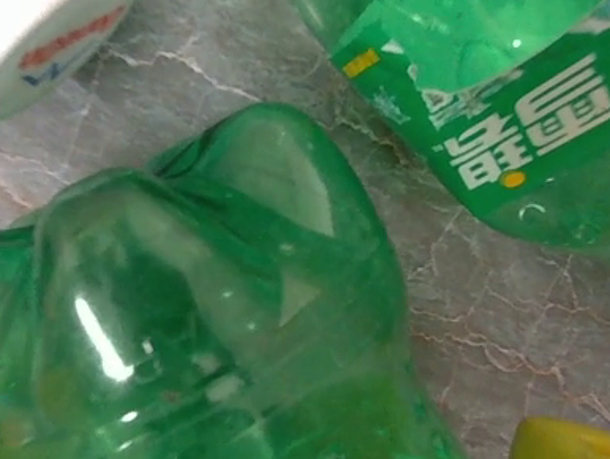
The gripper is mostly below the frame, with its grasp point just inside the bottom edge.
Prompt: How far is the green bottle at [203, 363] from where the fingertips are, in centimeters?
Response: 3.2 cm.

